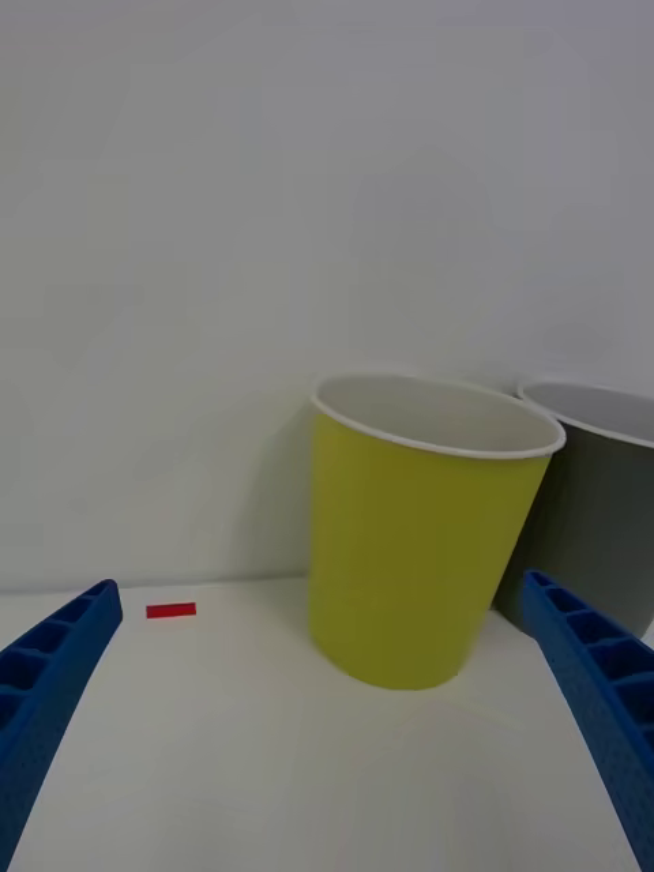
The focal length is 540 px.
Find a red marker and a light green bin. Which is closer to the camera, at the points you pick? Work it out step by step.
Red marker: at (170, 611), depth ≈ 50.3 cm
Light green bin: at (416, 544), depth ≈ 38.6 cm
Compare the depths: 38.6 < 50.3
Answer: light green bin
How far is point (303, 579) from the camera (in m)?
0.57
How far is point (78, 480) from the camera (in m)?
0.48
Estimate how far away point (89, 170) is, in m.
0.40
